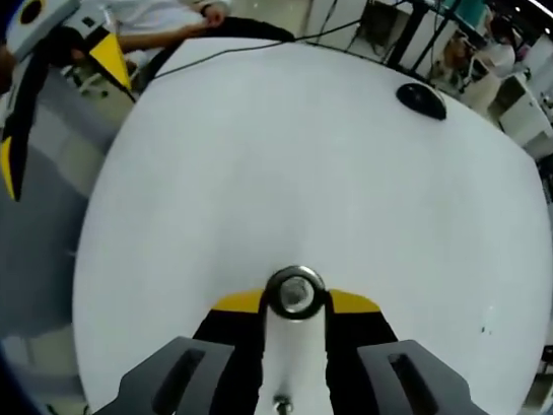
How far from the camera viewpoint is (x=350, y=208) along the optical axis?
0.715ft

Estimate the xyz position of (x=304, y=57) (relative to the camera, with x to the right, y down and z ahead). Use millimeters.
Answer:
(45, -253, 297)

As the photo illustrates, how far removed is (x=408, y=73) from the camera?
1423 mm

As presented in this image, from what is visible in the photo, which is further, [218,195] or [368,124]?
[368,124]

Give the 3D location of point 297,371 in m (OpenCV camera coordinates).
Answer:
(0.018, 0.160, 0.163)

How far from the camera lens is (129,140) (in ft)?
0.756

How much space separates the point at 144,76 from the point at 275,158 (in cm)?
64.3

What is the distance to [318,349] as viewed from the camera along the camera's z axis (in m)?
0.172

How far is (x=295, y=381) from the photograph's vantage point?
16.0cm

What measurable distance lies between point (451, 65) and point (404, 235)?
1.968m

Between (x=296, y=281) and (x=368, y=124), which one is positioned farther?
(x=368, y=124)

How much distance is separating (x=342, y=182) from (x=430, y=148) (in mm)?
173

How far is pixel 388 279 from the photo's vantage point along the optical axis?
7.71 inches

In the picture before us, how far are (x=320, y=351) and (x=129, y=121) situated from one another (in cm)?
37.1

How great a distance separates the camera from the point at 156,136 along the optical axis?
23.3 centimetres

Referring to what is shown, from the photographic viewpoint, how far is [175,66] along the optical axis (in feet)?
0.920

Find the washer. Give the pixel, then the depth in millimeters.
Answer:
(294,293), 131 millimeters

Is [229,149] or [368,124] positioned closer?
[229,149]
